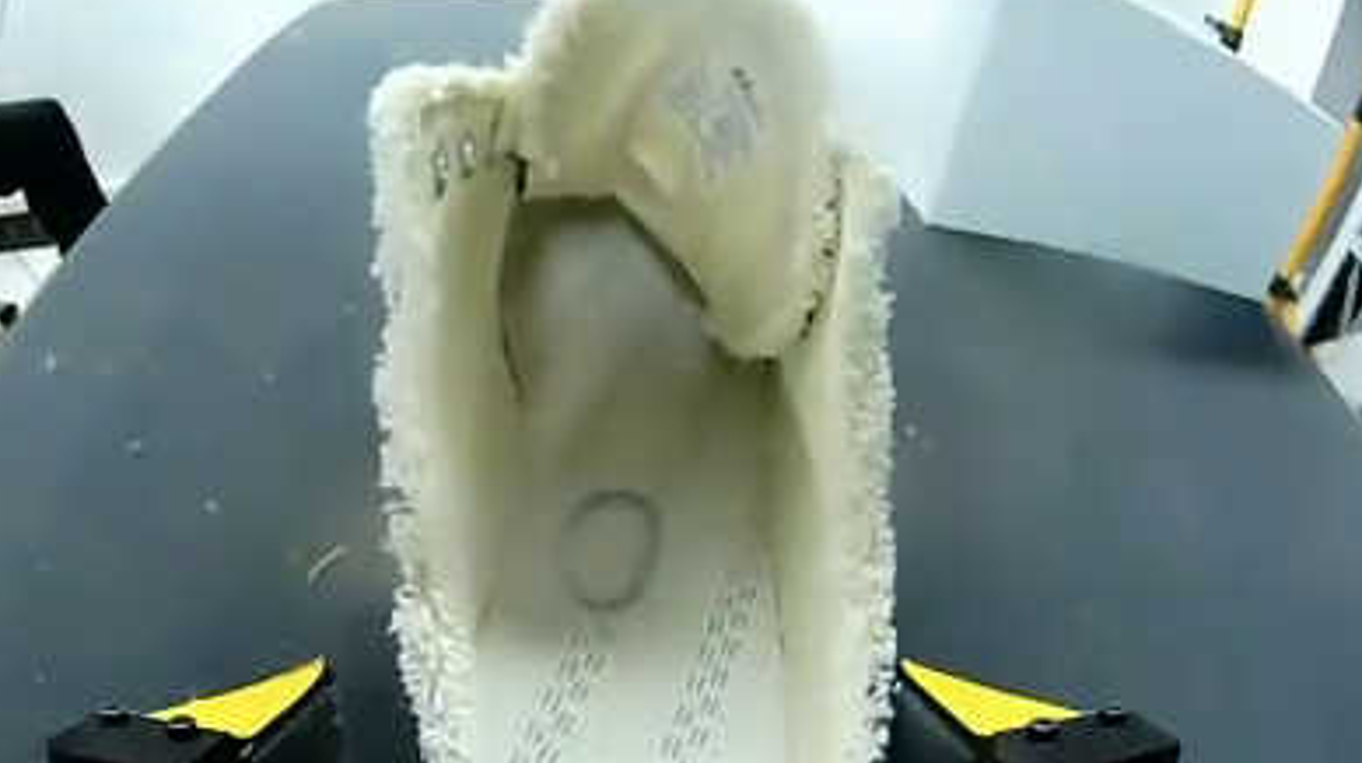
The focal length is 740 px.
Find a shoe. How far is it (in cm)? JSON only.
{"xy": [635, 467], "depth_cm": 17.3}
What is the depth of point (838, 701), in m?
0.098
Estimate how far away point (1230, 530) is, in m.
0.202
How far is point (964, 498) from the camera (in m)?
0.201
